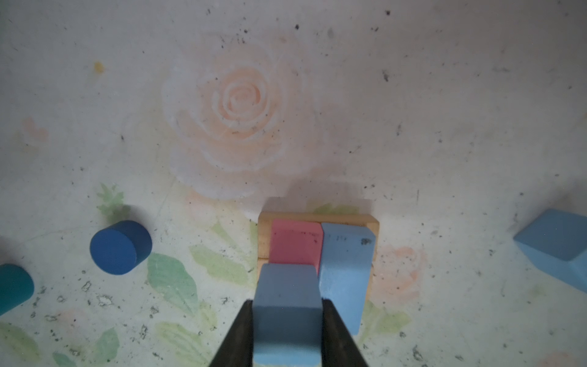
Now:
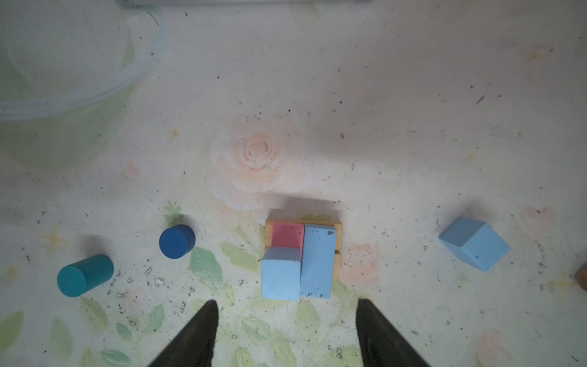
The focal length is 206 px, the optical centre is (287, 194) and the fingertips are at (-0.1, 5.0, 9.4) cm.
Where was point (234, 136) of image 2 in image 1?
[202, 75]
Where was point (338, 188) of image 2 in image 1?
[373, 165]
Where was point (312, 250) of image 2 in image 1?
[335, 267]
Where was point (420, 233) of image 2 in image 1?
[488, 232]
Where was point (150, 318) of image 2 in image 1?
[99, 346]
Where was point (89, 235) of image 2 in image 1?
out of view
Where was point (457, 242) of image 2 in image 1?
[559, 254]
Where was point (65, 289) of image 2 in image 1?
out of view
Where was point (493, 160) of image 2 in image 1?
out of view
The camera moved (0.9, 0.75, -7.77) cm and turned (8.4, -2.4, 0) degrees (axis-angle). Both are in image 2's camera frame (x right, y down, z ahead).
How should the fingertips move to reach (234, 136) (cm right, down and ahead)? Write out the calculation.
Same point in image 1: (202, 75)
Lens distortion: small
Corrected for the turn = (202, 75) rotated by (-8.4, 2.4, 0) degrees = (217, 114)
Parallax in y = 114 - 136 = -22 px
Pixels from centre = 114 - 194 = -80 px
Depth = (focal length · move down - pixels from centre · move ahead) / parallax = (206 · 0.75 - (-80) · (-7.77)) / (-22) = (154.5 - 621.6) / (-22) = -467.1 / (-22) = 21.2 cm
Right of the camera ≈ -5.5 cm
Down from the camera ≈ -5.6 cm
From the fingertips = (right, down, depth) - fingertips = (-5.5, -5.6, 21.2) - (-0.1, 5.0, 9.4) = (-5.4, -10.6, 11.8) cm
Between the fingers? no
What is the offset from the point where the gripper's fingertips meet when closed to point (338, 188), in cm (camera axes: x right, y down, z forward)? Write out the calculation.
Same point in image 1: (373, 165)
Lens distortion: small
Corrected for the turn = (373, 165) rotated by (-8.4, 2.4, 0) degrees = (382, 195)
Parallax in x = 382 - 338 = 44 px
Pixels from centre = 382 - 287 = 95 px
Depth = (focal length · move right - pixels from centre · move ahead) / parallax = (206 · 0.9 - 95 · (-7.77)) / 44 = (185.4 - (-738.15)) / 44 = 923.55 / 44 = 21.0 cm
Right of the camera = (x - centre x) · depth / focal length = (338 - 287) · 21.0 / 206 = 5.2 cm
Down from the camera = (y - centre y) · depth / focal length = (188 - 194) · 21.0 / 206 = -0.6 cm
From the fingertips = (right, down, depth) - fingertips = (5.2, -0.6, 21.0) - (-0.1, 5.0, 9.4) = (5.3, -5.6, 11.6) cm
Between the fingers? no
